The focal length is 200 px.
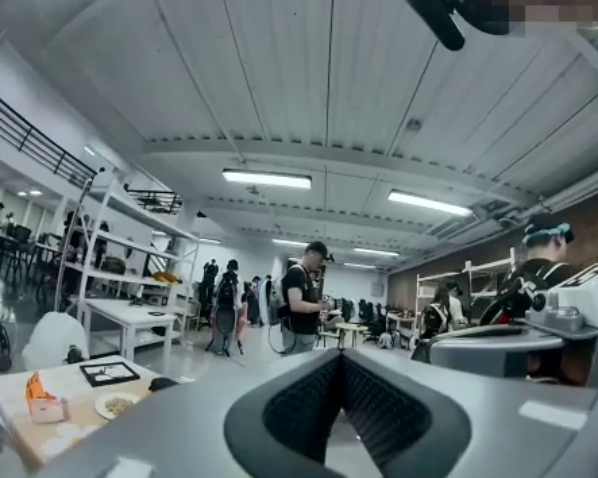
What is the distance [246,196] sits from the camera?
3860mm

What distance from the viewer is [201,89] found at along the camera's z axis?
65.80 inches

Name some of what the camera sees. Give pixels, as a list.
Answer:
- glasses case [164, 382]

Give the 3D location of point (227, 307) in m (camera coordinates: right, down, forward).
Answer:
(-1.082, 0.996, 2.933)

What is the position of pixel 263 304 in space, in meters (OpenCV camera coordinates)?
(-0.325, 0.583, 1.794)

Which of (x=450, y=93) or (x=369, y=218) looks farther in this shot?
(x=369, y=218)

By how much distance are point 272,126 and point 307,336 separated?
6.869ft

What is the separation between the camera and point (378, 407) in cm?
6.6

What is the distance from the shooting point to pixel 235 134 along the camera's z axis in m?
2.270

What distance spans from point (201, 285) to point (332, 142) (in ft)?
11.992

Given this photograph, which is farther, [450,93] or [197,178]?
[197,178]

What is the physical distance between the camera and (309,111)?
1.782 m

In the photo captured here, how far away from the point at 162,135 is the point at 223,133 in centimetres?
96.9

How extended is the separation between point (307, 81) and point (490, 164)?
2.122 meters

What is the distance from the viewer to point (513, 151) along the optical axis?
1319mm

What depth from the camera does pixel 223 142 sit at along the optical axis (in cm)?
233.4

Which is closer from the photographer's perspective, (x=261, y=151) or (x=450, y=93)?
(x=450, y=93)

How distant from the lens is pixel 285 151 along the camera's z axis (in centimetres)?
219.0
